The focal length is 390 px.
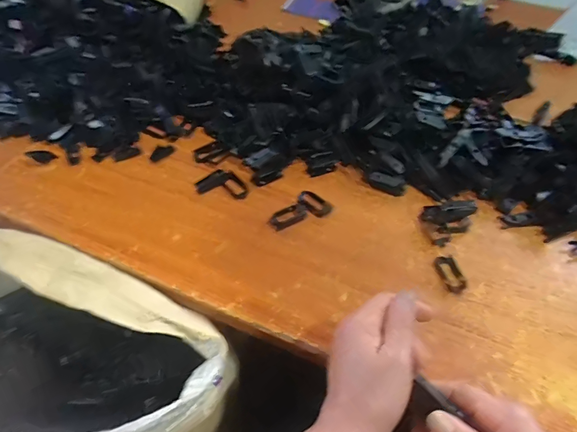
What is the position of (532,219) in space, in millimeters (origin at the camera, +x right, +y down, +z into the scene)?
(327, 4, 525)

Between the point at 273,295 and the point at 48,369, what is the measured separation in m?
0.303

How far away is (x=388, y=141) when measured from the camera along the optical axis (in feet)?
1.816

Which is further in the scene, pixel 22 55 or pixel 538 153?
pixel 22 55

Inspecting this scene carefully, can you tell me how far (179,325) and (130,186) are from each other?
228 mm

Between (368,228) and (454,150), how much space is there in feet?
0.583

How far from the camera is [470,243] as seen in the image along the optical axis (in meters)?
0.508

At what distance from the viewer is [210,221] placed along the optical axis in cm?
50.7

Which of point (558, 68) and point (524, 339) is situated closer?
point (524, 339)

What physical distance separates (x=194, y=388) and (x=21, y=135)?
0.481 metres

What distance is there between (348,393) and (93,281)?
0.317 meters

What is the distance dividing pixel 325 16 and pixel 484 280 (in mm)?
693

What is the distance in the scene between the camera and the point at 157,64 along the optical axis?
2.120 ft

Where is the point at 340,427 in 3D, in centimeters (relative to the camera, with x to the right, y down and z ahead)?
(3.6, 14.7, 27.3)

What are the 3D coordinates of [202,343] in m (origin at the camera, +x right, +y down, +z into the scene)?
(-0.088, 0.129, 0.399)

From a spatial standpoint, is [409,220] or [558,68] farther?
[558,68]

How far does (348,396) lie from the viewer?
0.926 feet

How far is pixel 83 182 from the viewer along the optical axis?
535 millimetres

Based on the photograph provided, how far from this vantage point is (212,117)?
0.605m

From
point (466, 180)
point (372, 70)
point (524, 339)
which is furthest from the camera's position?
point (372, 70)

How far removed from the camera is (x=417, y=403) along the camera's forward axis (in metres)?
0.303

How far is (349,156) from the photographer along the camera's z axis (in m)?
0.572

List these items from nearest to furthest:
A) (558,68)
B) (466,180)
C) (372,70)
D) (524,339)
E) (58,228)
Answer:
(524,339), (58,228), (466,180), (372,70), (558,68)
